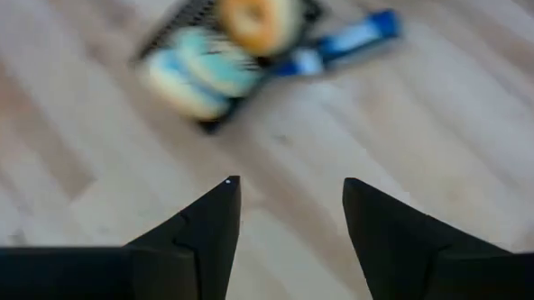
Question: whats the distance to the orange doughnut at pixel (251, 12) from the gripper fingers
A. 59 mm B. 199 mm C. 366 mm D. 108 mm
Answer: B

